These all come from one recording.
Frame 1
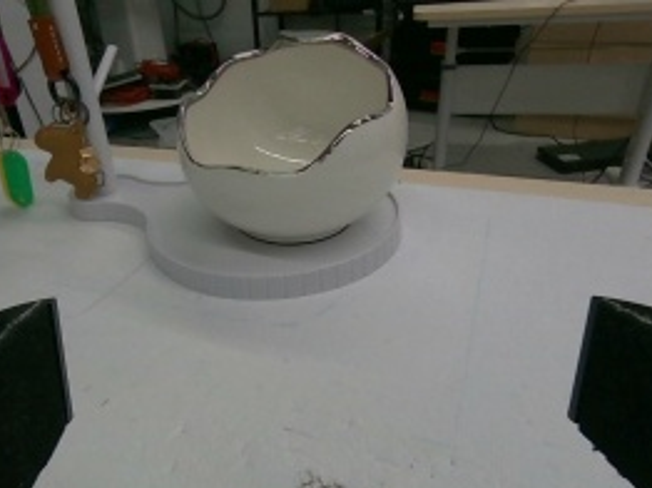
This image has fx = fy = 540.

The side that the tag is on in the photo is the left.
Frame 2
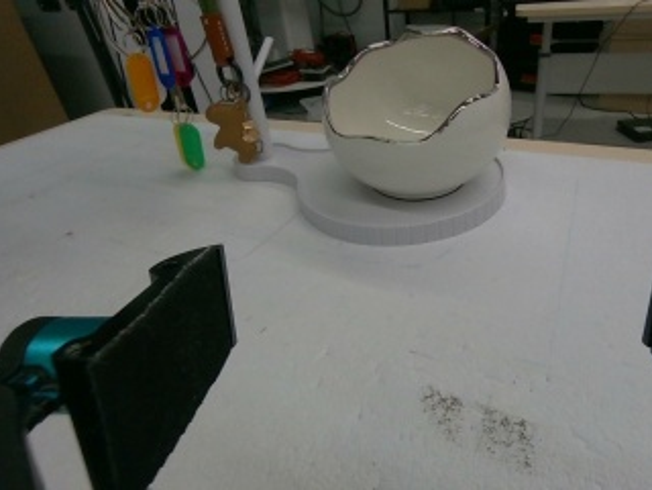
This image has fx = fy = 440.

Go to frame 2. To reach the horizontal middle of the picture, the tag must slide right.
